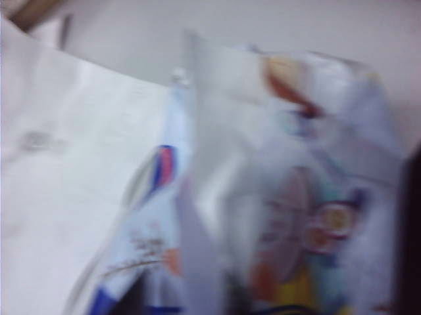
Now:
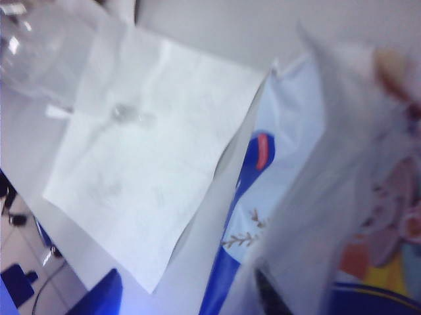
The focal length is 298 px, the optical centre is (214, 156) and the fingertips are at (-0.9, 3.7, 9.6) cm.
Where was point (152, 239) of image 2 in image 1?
[51, 285]
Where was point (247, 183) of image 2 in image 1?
[142, 202]
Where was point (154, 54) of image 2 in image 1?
[71, 76]
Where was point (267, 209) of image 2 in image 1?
[153, 229]
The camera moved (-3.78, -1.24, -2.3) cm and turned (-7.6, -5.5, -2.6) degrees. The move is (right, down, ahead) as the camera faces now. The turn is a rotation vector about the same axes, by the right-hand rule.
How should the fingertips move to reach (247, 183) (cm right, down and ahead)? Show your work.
Same point in image 1: (142, 202)
Lens distortion: small
Corrected for the turn = (142, 202) rotated by (7.6, 5.5, 2.6) degrees = (171, 159)
Parallax in x = 171 - 247 = -76 px
Pixels from centre = 171 - 214 = -43 px
Depth = (focal length * move right - pixels from centre * move ahead) / parallax = (298 * (-3.78) - (-43) * (-2.3)) / (-76) = (-1126.44 - 98.9) / (-76) = -1225.34 / (-76) = 16.1 cm
Right of the camera = (x - centre x) * depth / focal length = (247 - 214) * 16.1 / 298 = 1.8 cm
Down from the camera = (y - centre y) * depth / focal length = (183 - 156) * 16.1 / 298 = 1.5 cm
Offset = (right, down, depth) - fingertips = (1.8, 1.5, 16.1) - (-0.9, 3.7, 9.6) = (2.7, -2.2, 6.5) cm
Is that point where the fingertips would close? no
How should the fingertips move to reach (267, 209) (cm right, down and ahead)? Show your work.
Same point in image 1: (153, 229)
Lens distortion: small
Corrected for the turn = (153, 229) rotated by (7.6, 5.5, 2.6) degrees = (181, 185)
Parallax in x = 181 - 267 = -86 px
Pixels from centre = 181 - 214 = -33 px
Depth = (focal length * move right - pixels from centre * move ahead) / parallax = (298 * (-3.78) - (-33) * (-2.3)) / (-86) = (-1126.44 - 75.9) / (-86) = -1202.34 / (-86) = 14.0 cm
Right of the camera = (x - centre x) * depth / focal length = (267 - 214) * 14.0 / 298 = 2.5 cm
Down from the camera = (y - centre y) * depth / focal length = (209 - 156) * 14.0 / 298 = 2.5 cm
Offset = (right, down, depth) - fingertips = (2.5, 2.5, 14.0) - (-0.9, 3.7, 9.6) = (3.4, -1.2, 4.4) cm
Is that point where the fingertips would close? no
